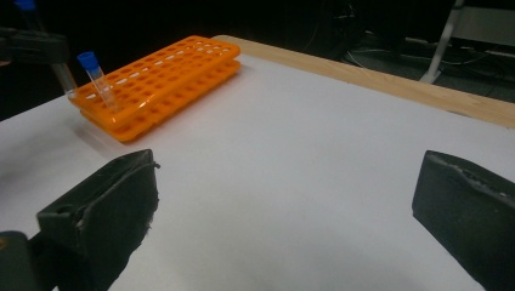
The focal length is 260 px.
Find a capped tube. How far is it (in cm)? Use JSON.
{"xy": [96, 75], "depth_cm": 28.6}
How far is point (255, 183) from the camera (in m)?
0.282
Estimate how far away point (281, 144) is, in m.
0.324
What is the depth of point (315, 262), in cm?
21.6
